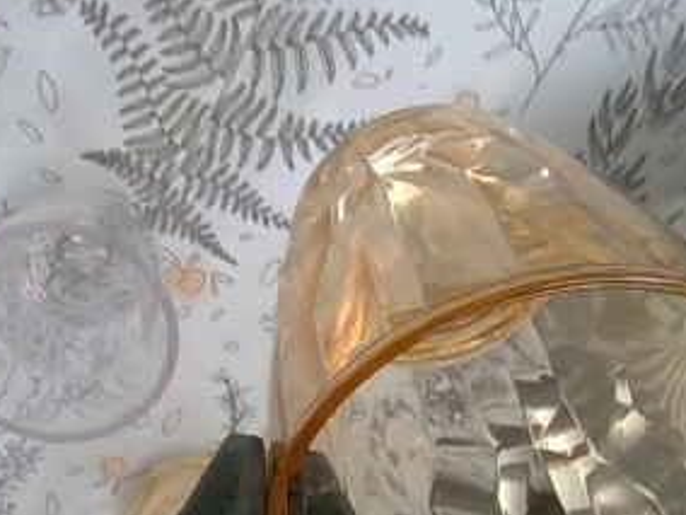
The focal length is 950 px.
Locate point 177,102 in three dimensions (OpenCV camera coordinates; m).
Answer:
(-0.052, -0.048, 0.299)

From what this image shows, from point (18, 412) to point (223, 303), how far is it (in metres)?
0.08

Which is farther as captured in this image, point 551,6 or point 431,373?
point 551,6

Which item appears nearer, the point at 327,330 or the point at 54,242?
the point at 327,330

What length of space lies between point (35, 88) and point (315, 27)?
0.09 metres

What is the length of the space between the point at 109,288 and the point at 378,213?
173mm

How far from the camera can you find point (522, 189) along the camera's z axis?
159mm

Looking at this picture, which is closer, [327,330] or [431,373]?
[327,330]

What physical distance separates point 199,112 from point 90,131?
0.04 metres

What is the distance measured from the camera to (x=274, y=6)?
0.29m

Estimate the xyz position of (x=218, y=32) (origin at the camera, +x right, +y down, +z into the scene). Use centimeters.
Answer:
(-3.8, -6.8, 29.4)

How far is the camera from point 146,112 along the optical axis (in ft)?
0.98

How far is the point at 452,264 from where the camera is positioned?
13.7 centimetres

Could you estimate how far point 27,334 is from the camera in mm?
314

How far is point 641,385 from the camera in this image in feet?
0.57

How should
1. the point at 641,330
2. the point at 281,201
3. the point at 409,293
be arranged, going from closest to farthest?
the point at 409,293
the point at 641,330
the point at 281,201

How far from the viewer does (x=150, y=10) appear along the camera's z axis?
0.946 ft

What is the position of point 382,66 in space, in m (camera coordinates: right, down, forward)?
(0.012, -0.059, 0.305)

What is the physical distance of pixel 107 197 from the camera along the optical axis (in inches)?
12.01

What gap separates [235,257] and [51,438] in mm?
93

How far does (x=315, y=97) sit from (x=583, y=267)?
186 millimetres

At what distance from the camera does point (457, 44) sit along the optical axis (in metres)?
0.31

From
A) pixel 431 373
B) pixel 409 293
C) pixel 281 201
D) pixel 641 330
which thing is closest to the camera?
pixel 409 293
